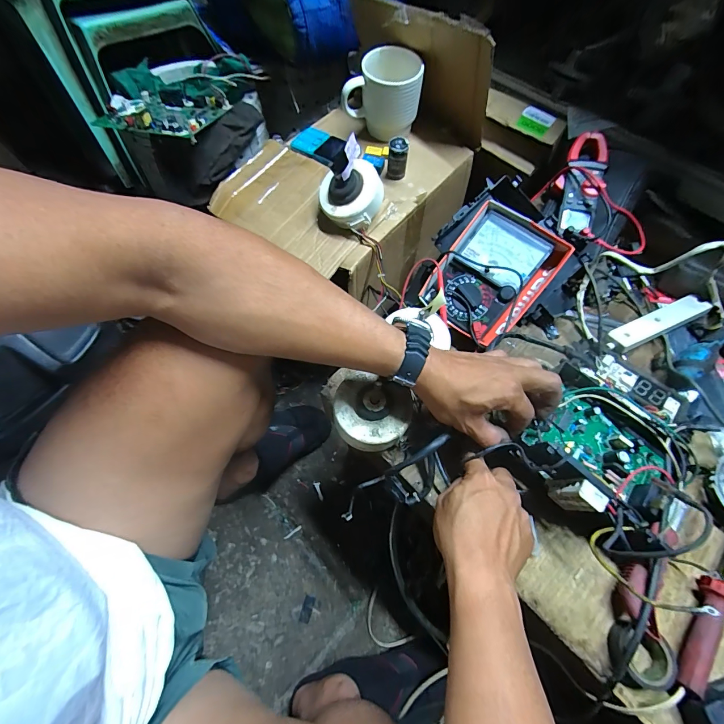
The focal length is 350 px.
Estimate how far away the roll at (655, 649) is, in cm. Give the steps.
Edges: (628, 620), (629, 686)
Actual span ≈ 6.1 cm
Span in the image = √((629 − 628)² + (686 − 620)²) = 66 px
Distance = focal length × actual span ÷ span in the image = 350 × 6.1 ÷ 66 = 32.3 cm
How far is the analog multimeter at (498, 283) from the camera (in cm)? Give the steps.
Edges: (533, 221), (453, 328)
Actual span ≈ 18.3 cm
Span in the image = √((533 − 453)² + (328 − 221)²) = 134 px
Distance = focal length × actual span ÷ span in the image = 350 × 18.3 ÷ 134 = 47.8 cm
